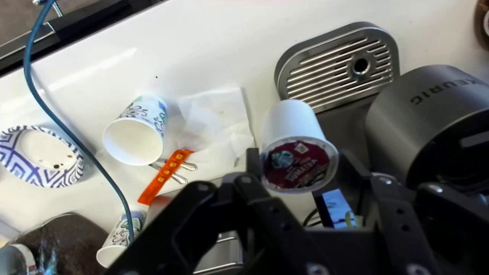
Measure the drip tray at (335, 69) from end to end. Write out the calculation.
Real span ~ 19.7 cm
Edge pixels: (277, 87), (397, 47)
Span in the image = sqrt((397 - 277)**2 + (87 - 47)**2) = 126 px
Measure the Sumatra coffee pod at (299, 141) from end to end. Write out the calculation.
Real span ~ 6.2 cm
Edge pixels: (299, 101), (299, 192)
Span in the image = 192 - 101 = 91 px
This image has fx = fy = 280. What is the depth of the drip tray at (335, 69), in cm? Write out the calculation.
Distance = focal length * real span / span in the image = 280 * 19.7 / 126 = 43.8 cm
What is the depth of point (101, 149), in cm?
56.8
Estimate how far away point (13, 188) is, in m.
0.616
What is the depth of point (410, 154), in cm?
24.0
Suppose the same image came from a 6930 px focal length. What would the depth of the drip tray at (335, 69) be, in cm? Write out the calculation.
Distance = focal length * real span / span in the image = 6930 * 19.7 / 126 = 1083.5 cm
